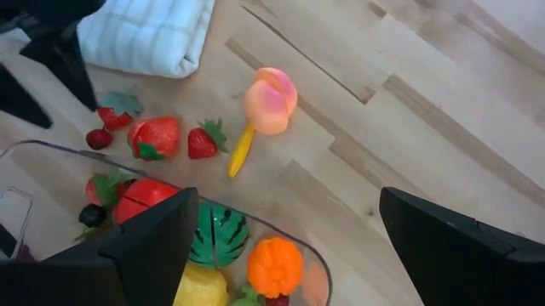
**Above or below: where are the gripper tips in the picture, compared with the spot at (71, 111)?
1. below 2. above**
1

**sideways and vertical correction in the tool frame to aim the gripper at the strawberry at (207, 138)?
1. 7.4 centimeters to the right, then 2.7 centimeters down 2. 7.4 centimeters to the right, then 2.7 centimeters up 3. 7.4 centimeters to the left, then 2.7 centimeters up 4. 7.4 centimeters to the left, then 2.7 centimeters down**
4

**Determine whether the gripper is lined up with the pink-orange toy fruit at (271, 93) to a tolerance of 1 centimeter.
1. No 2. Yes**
1

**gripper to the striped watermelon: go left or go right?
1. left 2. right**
1

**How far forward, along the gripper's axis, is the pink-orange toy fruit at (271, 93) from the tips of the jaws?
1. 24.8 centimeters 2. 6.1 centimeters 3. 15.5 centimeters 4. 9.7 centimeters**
3

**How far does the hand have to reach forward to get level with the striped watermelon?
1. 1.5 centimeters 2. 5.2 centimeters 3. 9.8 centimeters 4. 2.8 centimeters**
3

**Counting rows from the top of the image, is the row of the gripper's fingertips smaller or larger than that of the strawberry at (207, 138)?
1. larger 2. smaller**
1

